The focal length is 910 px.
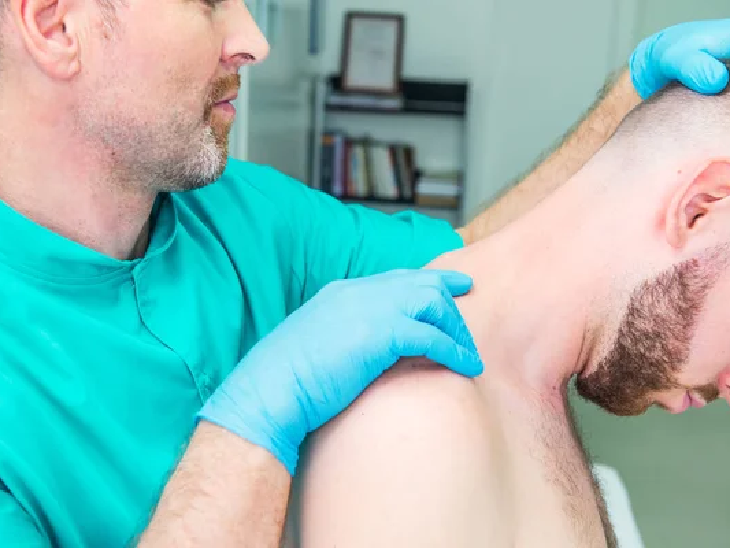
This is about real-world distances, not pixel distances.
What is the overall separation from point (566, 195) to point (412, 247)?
0.42 metres

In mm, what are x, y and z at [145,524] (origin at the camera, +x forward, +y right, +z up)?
(922, -222, -253)

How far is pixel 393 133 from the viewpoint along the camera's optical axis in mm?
4345

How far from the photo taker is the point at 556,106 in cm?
384

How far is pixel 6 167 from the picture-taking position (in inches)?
41.3

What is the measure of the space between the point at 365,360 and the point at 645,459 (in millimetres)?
2581

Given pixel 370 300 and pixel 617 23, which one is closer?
pixel 370 300

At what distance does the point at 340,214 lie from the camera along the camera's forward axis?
140cm

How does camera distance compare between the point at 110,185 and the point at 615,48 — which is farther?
the point at 615,48

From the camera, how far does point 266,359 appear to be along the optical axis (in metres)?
0.95

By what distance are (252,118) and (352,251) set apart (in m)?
0.53

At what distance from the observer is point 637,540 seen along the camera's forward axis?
60.3 inches

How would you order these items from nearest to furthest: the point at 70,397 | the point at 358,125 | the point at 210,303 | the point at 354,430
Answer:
the point at 354,430, the point at 70,397, the point at 210,303, the point at 358,125

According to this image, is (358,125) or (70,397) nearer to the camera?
(70,397)

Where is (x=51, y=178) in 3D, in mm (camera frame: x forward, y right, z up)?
(1059, -365, 111)

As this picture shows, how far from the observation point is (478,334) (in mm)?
1002

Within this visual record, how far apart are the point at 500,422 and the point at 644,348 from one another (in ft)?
0.69

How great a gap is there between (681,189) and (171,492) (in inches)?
23.4

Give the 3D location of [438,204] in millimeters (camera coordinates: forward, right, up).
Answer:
(4209, 341, 319)

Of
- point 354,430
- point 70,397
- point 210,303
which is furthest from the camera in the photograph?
point 210,303

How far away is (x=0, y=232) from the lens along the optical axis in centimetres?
100

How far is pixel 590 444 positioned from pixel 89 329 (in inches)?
100

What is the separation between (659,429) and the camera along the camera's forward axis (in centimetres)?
346
